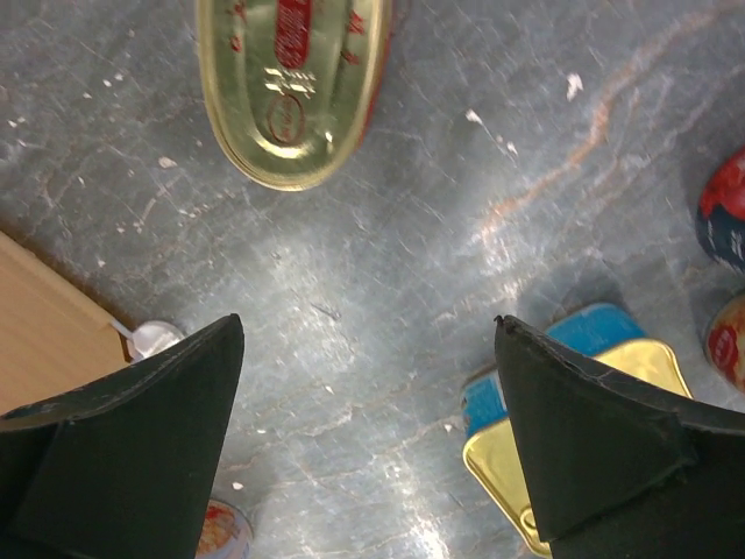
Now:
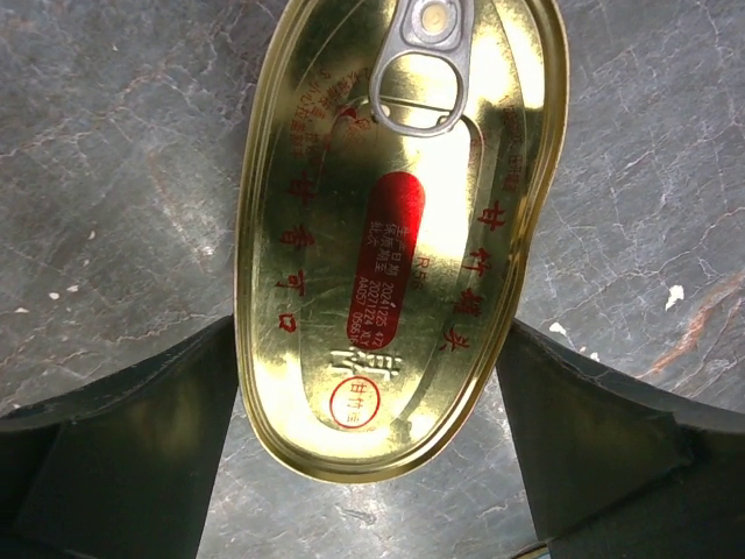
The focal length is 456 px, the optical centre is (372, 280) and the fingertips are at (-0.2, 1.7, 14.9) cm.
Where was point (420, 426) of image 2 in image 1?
[334, 141]
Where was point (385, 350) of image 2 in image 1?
[303, 69]
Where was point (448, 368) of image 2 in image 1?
[348, 85]
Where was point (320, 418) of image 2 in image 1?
[263, 133]
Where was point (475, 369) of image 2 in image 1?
[367, 85]
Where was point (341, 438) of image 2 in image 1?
[279, 153]
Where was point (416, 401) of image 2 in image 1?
[329, 116]
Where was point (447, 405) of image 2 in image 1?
[351, 119]
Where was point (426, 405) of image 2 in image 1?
[336, 121]
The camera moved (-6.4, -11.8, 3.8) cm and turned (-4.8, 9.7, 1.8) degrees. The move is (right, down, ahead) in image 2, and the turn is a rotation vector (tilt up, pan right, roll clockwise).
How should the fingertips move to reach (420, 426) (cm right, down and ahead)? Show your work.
Same point in image 1: (334, 141)
Lens distortion: small
Without the rotation = (334, 141) rotated by (4.8, -9.7, -1.8) degrees = (247, 96)
Disparity in y = 96 - 426 = -330 px
Pixels from centre = 96 - 280 = -184 px
Depth = (focal length × move down - pixels from centre × move ahead) / disparity = (456 × (-11.8) - (-184) × 3.8) / (-330) = (-5380.8 - (-699.2)) / (-330) = -4681.6 / (-330) = 14.2 cm
Right of the camera = (x - centre x) × depth / focal length = (420 - 372) × 14.2 / 456 = 1.5 cm
Down from the camera = (y - centre y) × depth / focal length = (426 - 280) × 14.2 / 456 = 4.5 cm
Offset = (right, down, depth) - fingertips = (1.5, 4.5, 14.2) - (-0.2, 1.7, 14.9) = (1.7, 2.8, -0.7) cm
Would the fingertips close on that exact spot? maybe
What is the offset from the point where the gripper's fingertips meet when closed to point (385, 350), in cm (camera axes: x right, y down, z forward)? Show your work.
Same point in image 1: (303, 69)
Lens distortion: small
Without the rotation = (303, 69) rotated by (4.8, -9.7, -1.8) degrees = (208, 14)
Disparity in y = 14 - 350 = -336 px
Pixels from centre = 14 - 280 = -266 px
Depth = (focal length × move down - pixels from centre × move ahead) / disparity = (456 × (-11.8) - (-266) × 3.8) / (-336) = (-5380.8 - (-1010.8)) / (-336) = -4370 / (-336) = 13.0 cm
Right of the camera = (x - centre x) × depth / focal length = (385 - 372) × 13.0 / 456 = 0.4 cm
Down from the camera = (y - centre y) × depth / focal length = (350 - 280) × 13.0 / 456 = 2.0 cm
Offset = (right, down, depth) - fingertips = (0.4, 2.0, 13.0) - (-0.2, 1.7, 14.9) = (0.6, 0.3, -1.9) cm
Would the fingertips close on that exact spot? maybe
